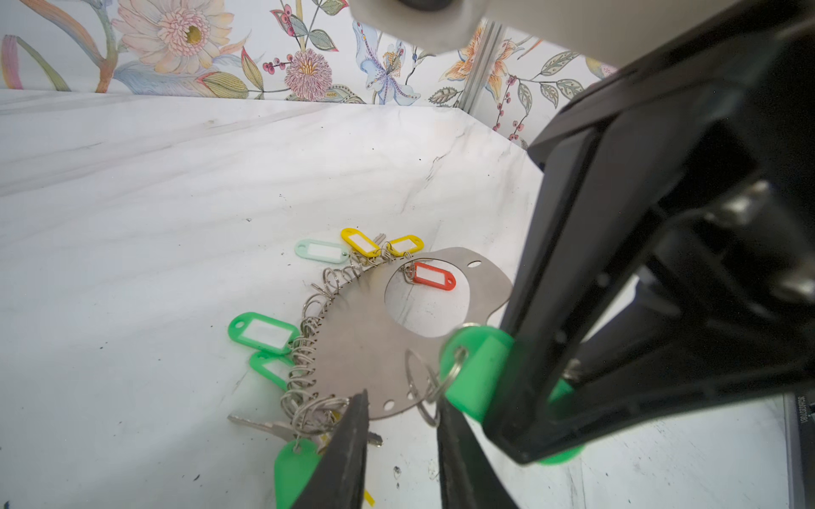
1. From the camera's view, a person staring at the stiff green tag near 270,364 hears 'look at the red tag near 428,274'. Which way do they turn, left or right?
right
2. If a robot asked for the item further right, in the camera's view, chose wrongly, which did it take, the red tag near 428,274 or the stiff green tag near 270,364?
the stiff green tag
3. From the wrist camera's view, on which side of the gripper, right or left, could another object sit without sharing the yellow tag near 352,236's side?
right
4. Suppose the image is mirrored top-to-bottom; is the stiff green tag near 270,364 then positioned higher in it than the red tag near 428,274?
yes
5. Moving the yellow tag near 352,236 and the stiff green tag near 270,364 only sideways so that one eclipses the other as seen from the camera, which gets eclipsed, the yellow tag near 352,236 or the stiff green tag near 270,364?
the yellow tag
